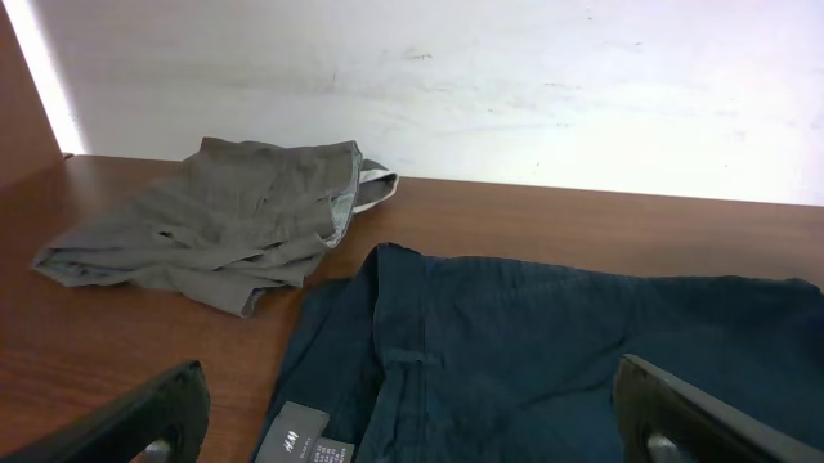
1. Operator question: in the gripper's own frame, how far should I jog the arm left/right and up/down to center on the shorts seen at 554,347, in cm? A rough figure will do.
Right: 11cm and down: 16cm
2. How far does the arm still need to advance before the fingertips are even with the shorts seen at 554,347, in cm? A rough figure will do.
19cm
